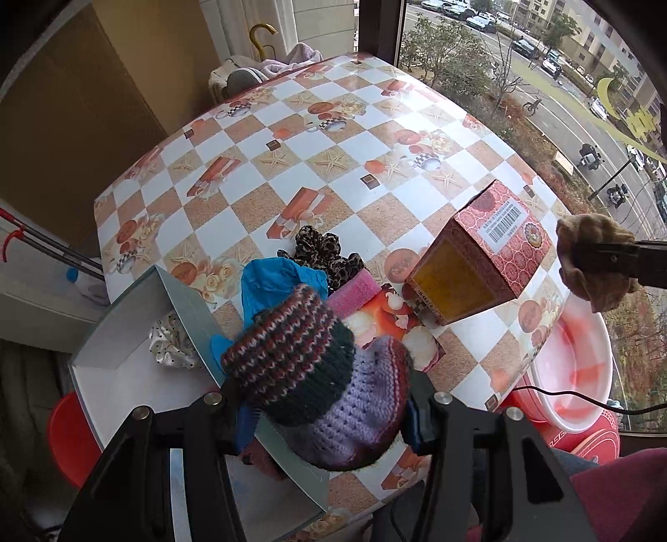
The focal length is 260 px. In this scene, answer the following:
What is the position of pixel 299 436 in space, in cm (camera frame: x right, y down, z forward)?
(-1.0, 5.5, 8.1)

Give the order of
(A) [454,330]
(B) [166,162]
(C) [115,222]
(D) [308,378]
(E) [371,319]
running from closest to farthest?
(D) [308,378]
(E) [371,319]
(A) [454,330]
(C) [115,222]
(B) [166,162]

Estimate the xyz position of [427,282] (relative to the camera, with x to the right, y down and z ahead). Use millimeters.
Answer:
(106, -2, 256)

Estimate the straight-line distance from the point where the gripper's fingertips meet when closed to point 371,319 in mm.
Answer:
106

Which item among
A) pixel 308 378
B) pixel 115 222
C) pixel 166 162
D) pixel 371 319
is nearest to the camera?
pixel 308 378

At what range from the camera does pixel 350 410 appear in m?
0.078

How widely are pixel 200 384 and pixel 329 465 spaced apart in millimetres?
257

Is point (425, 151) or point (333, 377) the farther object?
point (425, 151)

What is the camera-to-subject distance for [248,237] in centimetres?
33.3

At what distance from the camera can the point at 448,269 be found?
0.208 m

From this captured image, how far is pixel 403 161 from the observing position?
0.362 metres

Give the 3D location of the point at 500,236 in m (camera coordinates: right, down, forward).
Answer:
(0.128, -0.036, 0.156)

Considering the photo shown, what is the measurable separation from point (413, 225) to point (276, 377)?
0.309m

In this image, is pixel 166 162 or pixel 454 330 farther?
pixel 166 162

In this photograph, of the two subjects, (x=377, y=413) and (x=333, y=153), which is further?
(x=333, y=153)

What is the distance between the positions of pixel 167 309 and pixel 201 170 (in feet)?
0.805

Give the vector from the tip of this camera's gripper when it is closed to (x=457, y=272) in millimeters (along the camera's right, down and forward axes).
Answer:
(111, -45, 68)

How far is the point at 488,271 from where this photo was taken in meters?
0.161

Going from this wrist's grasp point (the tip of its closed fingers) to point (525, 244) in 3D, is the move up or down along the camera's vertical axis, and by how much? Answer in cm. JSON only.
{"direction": "up", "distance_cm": 6.6}

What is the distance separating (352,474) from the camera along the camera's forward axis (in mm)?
236

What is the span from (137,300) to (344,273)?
23.7cm

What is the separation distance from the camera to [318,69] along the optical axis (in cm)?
45.4

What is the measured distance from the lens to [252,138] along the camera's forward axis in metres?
0.390

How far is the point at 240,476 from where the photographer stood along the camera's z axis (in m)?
0.235

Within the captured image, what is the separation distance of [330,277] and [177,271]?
22.3cm

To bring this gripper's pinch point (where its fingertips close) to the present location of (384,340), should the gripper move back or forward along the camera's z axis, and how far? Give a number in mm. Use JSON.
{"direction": "back", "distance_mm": 39}

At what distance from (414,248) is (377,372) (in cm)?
26.5
